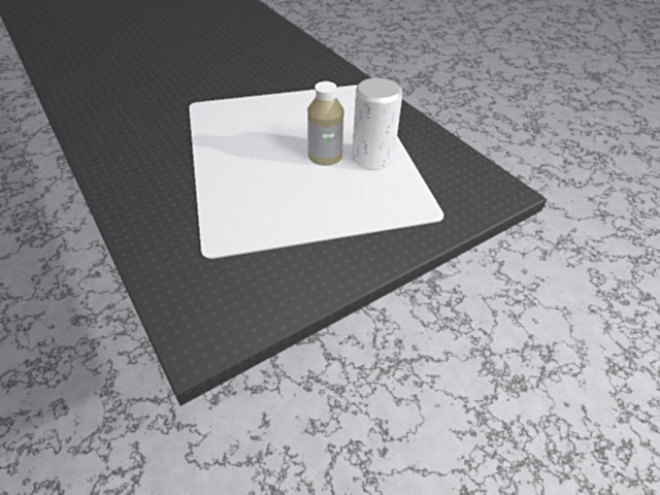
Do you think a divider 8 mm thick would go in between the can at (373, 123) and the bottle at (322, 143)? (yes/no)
Yes
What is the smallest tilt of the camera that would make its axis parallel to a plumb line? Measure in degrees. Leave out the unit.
43
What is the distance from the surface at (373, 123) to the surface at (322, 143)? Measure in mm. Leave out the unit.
87
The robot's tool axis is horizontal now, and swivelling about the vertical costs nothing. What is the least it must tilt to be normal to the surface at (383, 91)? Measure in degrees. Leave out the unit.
90
